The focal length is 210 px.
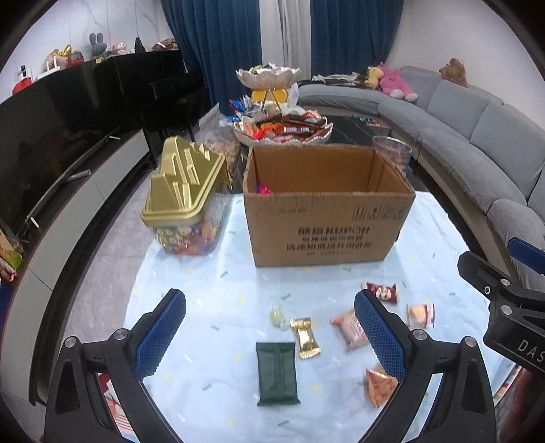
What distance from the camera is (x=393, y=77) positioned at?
5.080 feet

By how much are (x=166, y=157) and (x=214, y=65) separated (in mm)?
2431

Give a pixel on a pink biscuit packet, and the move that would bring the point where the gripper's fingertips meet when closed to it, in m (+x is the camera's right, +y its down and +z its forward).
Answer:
(351, 329), offset (0.108, 0.095, 0.112)

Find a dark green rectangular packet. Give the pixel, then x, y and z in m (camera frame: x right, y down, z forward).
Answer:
[276,373], at (0.008, 0.180, 0.222)

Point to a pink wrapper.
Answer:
[265, 191]

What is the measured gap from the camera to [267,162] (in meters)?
0.357

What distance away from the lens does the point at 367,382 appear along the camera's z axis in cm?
20.4

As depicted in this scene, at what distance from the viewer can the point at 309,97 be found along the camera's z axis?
157.0 centimetres

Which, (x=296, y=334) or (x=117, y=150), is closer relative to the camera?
(x=296, y=334)

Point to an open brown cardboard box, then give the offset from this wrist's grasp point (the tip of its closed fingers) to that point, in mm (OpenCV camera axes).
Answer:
(323, 228), offset (72, -39, 143)

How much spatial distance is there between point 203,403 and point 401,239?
44.8 cm

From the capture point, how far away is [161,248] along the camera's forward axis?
1.279ft

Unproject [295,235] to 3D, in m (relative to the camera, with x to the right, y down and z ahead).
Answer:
(0.034, 0.005, 0.285)

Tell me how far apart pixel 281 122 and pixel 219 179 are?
30.3 centimetres

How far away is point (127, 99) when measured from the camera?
1113mm

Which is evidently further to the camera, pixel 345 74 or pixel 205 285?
pixel 345 74

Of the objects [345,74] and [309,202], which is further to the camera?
[345,74]

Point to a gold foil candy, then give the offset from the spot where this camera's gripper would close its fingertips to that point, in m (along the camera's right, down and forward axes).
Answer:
[305,337], offset (0.049, 0.110, 0.126)

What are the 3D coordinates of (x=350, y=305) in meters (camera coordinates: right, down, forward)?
(0.123, 0.113, 0.290)

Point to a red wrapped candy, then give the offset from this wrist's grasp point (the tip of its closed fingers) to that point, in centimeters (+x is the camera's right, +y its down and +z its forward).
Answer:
[382,292], offset (17.3, 5.9, 15.0)

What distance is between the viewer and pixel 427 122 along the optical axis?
1011mm

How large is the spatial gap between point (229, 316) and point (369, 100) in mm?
2023

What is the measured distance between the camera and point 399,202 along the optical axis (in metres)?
0.235
